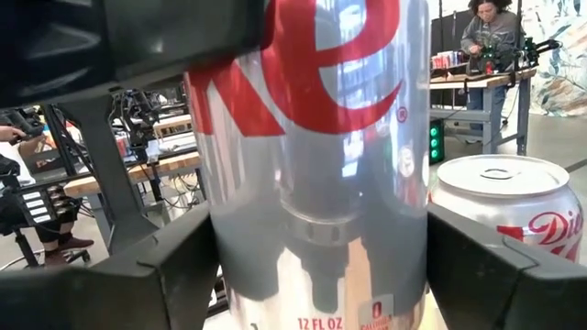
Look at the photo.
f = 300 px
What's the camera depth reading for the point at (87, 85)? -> 71 millimeters.
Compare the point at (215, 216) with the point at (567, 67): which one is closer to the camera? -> The point at (215, 216).
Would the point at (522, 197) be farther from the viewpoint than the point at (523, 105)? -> No.
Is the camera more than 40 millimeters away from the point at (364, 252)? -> Yes.
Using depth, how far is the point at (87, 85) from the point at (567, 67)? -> 5118 millimeters.
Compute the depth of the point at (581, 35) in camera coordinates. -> 3449 millimeters.
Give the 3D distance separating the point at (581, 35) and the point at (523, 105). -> 1208 millimeters.
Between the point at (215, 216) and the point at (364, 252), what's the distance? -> 40 millimeters.
